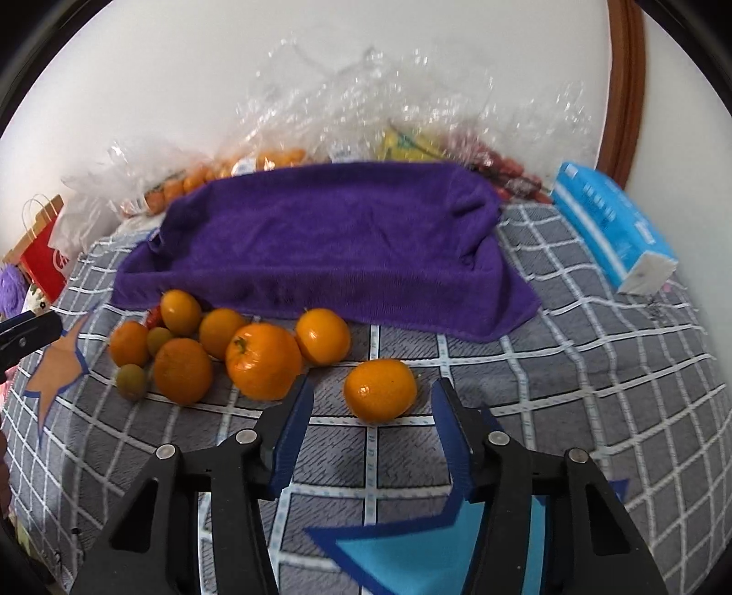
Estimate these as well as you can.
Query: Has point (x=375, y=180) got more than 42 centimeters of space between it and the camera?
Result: No.
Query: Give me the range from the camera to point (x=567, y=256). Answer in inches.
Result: 8.4 inches.
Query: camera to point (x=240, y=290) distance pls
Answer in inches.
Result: 7.2 inches.
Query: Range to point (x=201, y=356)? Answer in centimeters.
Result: 14.9 centimeters.
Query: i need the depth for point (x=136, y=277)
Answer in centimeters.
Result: 18.8 centimeters.
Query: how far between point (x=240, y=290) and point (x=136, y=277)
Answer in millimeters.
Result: 122 millimeters.
